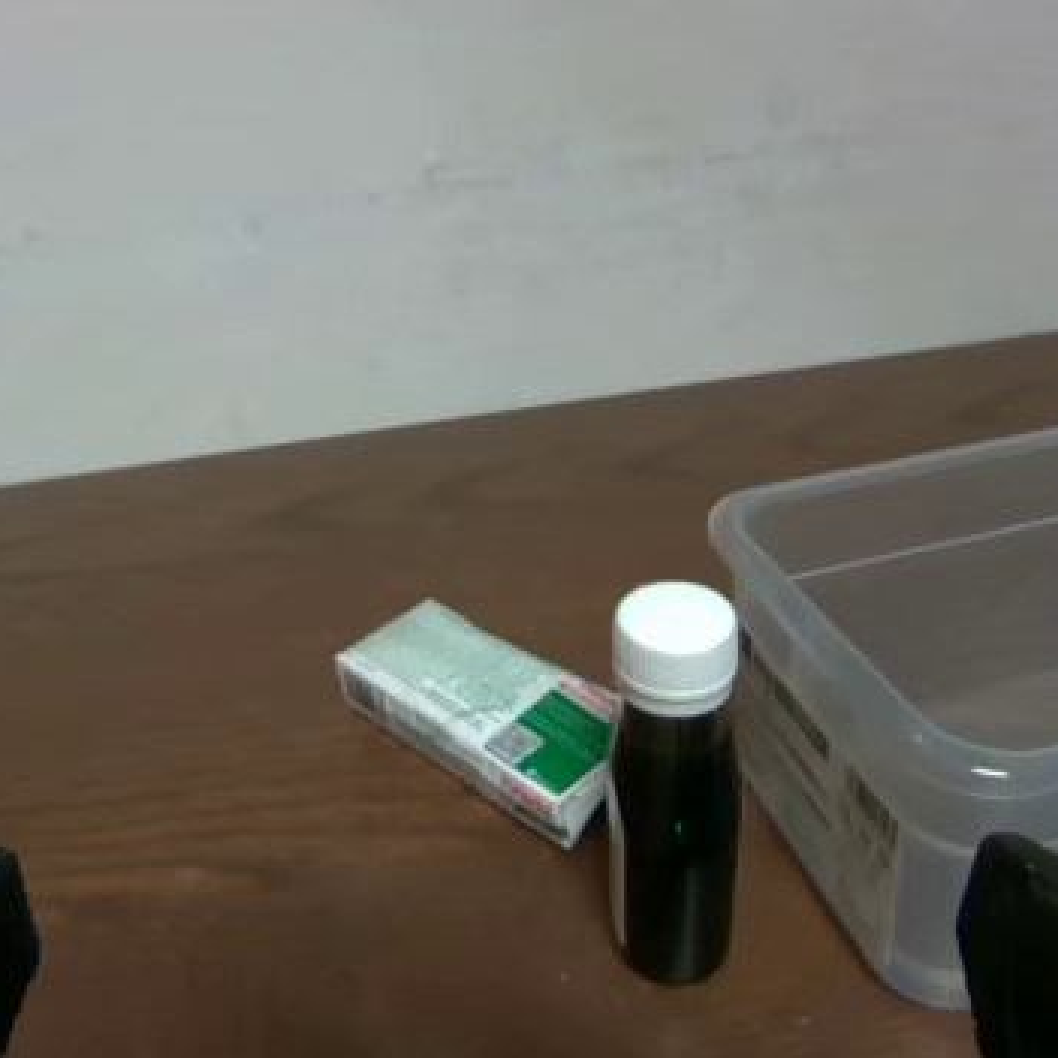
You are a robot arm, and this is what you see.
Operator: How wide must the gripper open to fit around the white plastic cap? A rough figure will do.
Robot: 1 in
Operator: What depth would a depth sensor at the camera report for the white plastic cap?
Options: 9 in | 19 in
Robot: 9 in
